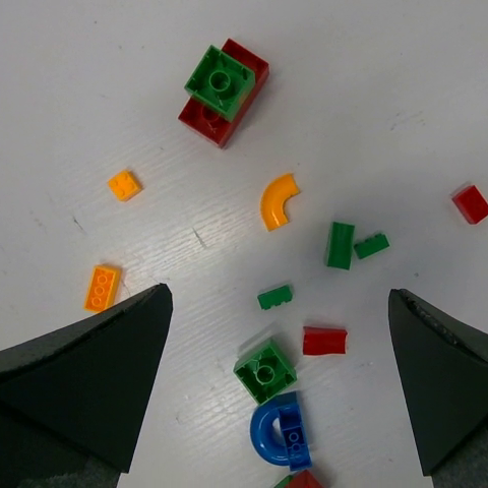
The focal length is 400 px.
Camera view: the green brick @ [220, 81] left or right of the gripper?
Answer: Left
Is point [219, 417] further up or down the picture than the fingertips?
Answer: Down
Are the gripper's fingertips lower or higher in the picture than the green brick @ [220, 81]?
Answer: Lower
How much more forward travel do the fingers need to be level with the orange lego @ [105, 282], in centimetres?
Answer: 7.4 cm
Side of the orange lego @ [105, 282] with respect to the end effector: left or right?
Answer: Left
